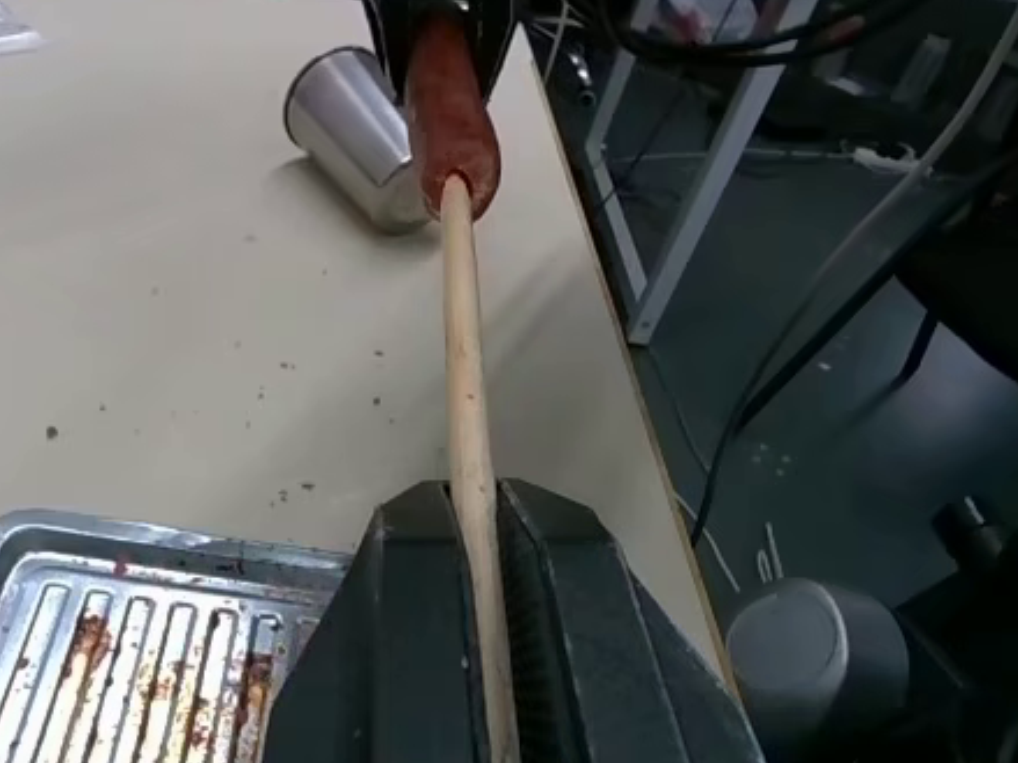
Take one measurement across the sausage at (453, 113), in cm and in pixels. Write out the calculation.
Real size ≈ 1.4 cm
Edge pixels: (409, 124), (486, 105)
Size in the image = √((486 − 409)² + (124 − 105)²) = 79 px
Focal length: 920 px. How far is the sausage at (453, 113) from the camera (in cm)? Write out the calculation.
Depth = focal length × real size / size in the image = 920 × 1.4 / 79 = 16.3 cm
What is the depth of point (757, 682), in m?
0.444
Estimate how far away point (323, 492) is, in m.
0.300
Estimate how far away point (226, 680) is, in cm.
23.9
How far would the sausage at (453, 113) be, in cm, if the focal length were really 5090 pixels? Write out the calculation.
Depth = focal length × real size / size in the image = 5090 × 1.4 / 79 = 90.2 cm
